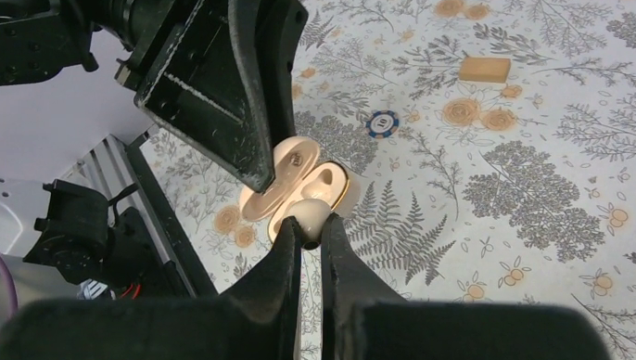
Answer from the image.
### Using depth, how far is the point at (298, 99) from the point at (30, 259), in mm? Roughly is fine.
It's about 364 mm.

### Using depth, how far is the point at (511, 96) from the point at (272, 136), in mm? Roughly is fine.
It's about 319 mm.

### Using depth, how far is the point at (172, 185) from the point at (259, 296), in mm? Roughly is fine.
It's about 537 mm.

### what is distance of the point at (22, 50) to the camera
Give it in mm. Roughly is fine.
It's about 246 mm away.

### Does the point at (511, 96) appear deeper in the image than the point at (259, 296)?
Yep.

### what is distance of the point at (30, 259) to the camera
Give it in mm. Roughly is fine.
It's 399 mm away.

